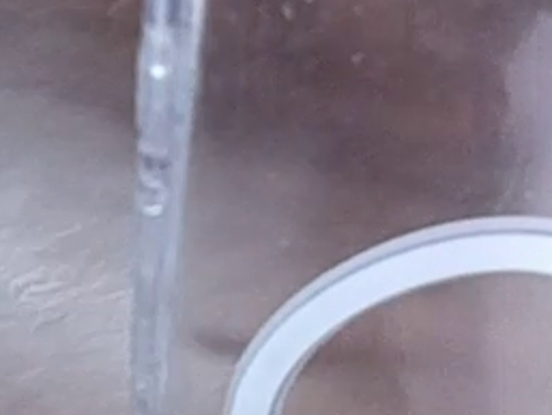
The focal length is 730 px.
Who's closer to the camera, the spot at <297, 413> or the spot at <237, 95>? Use a full sentence.
Answer:
Between the spot at <297, 413> and the spot at <237, 95>, the one that comes first in depth is the spot at <237, 95>.
Need depth of the spot at <439, 155> from the camera. In cm, please. Use a full sentence.
Answer:
The range from the camera to the spot at <439, 155> is 15.3 centimeters.
distance from camera to the spot at <250, 198> in cm? Use a full sentence.
Answer:
The spot at <250, 198> sits 15.2 centimeters from the camera.
Please tell me the depth of the spot at <172, 345> as seen from the camera. In cm, please. Use a full sentence.
Answer:
In this image, the depth of the spot at <172, 345> is roughly 16.3 centimeters.
In this picture, how far from the camera is the spot at <125, 317> in cm? Use a full sentence.
Answer:
The photo places the spot at <125, 317> at a depth of 16.0 centimeters.
What distance is the spot at <46, 377> from the camera at in cm? Use a full sentence.
Answer:
In camera coordinates, the spot at <46, 377> has a depth of 16.4 centimeters.
